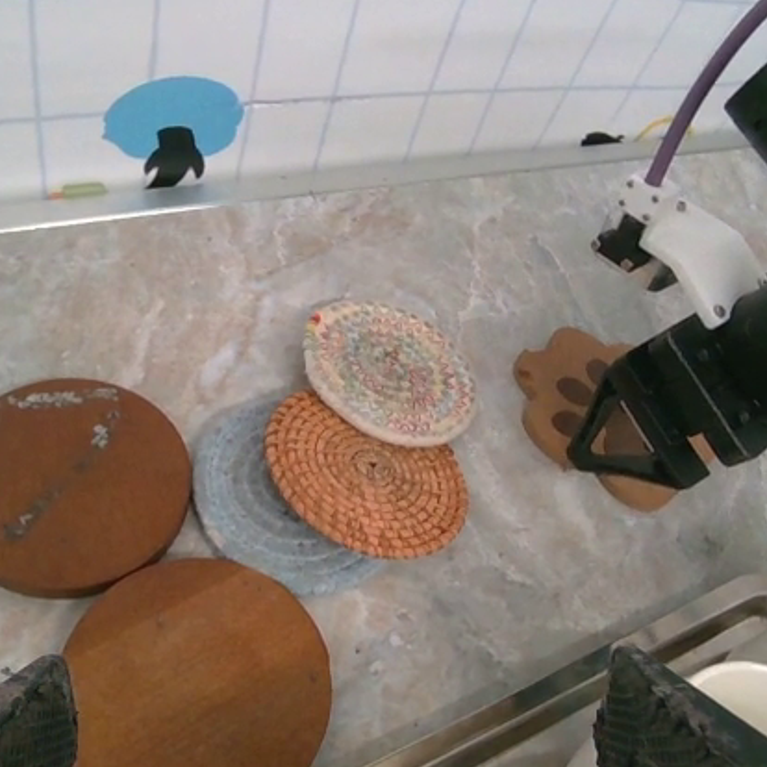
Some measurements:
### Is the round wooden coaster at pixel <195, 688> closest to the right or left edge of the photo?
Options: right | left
left

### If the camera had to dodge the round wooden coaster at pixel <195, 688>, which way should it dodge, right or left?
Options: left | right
right

